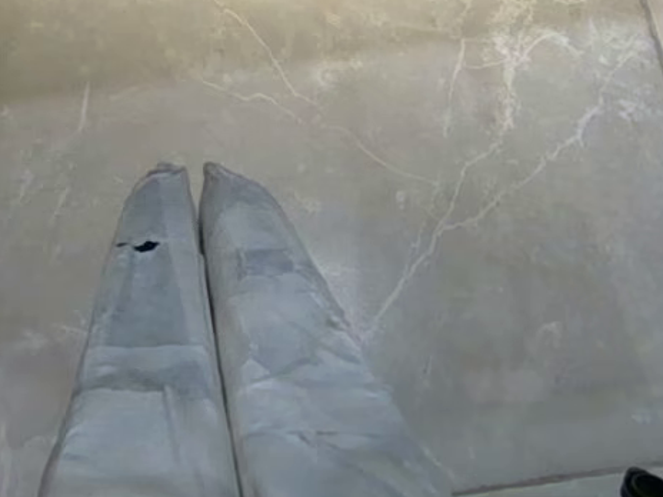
Input: I want the one farther from the camera, point <56, 383> or point <625, 212>.
Output: point <625, 212>
Input: Report the depth value at point <453, 49>. Give it in m.
Output: 0.723
Input: Report the depth value at point <593, 442>. Give it in m.
Output: 0.662
Input: Is the separation between point <490, 249> and the camera under 0.4 meters? Write 1 for yes and 0 for no.
Output: 0
Input: Tell me the distance between point <490, 249> and point <387, 362>. Give it in m.
Output: 0.110
Input: what depth is point <610, 117> at
Give it in m.
Output: 0.732
